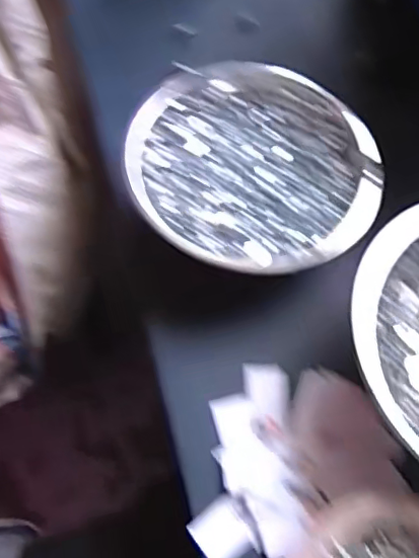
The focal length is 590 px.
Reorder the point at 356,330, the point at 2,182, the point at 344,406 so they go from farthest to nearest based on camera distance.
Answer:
the point at 2,182 > the point at 344,406 > the point at 356,330

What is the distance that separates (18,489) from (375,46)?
0.783 meters

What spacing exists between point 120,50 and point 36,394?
1.919 feet

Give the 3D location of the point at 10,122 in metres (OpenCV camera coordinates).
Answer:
(-0.180, -0.143, 0.527)

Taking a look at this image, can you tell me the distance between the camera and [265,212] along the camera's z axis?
40.0 cm

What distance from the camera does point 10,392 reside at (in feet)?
1.797

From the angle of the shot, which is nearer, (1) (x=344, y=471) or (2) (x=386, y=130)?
(1) (x=344, y=471)

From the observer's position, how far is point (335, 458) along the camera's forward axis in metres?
0.368

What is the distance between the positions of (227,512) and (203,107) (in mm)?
281

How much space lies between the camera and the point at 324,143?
1.417 ft

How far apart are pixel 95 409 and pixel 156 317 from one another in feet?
1.849

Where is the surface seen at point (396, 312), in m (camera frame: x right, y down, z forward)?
(0.113, 0.020, 0.360)

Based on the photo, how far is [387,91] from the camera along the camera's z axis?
527mm

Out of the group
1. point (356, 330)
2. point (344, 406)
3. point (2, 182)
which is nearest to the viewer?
point (356, 330)

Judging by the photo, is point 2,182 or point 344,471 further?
point 2,182

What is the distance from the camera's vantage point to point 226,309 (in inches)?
16.20

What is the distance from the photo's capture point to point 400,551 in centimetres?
32.9

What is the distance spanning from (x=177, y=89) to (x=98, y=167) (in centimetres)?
22.0

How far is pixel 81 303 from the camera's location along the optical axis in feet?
1.779

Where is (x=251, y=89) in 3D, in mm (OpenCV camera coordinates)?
(32, -144, 443)

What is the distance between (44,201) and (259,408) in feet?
0.882

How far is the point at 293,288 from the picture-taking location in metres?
0.413

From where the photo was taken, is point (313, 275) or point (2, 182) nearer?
point (313, 275)
